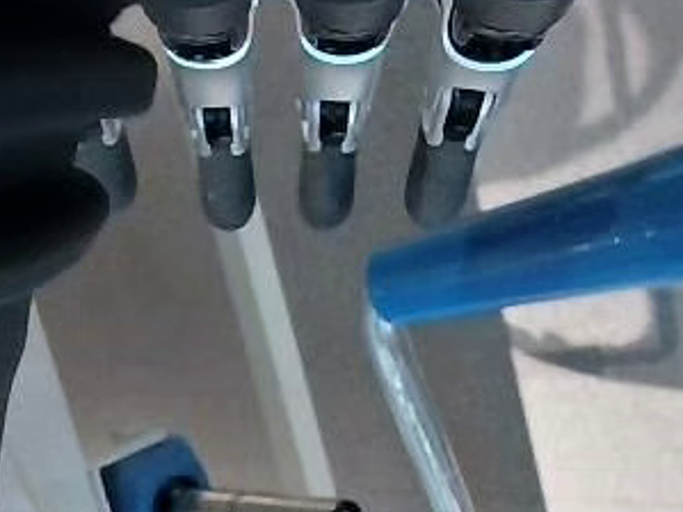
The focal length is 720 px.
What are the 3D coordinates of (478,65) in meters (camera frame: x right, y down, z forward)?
(0.024, -0.033, 0.143)

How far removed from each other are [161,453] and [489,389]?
1.370ft

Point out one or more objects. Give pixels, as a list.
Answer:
- blue end cap (149, 497)

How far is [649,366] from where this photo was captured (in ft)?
1.898

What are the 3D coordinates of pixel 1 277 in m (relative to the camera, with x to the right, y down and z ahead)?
(-0.030, 0.002, 0.061)

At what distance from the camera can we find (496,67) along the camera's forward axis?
144 millimetres

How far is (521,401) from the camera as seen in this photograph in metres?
0.638

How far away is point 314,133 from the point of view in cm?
18.8

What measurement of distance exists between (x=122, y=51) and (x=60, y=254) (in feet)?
0.064

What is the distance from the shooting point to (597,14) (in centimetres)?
57.7

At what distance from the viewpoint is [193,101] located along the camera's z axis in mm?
151

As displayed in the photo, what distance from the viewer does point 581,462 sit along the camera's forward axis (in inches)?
24.11

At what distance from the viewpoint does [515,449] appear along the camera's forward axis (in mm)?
645
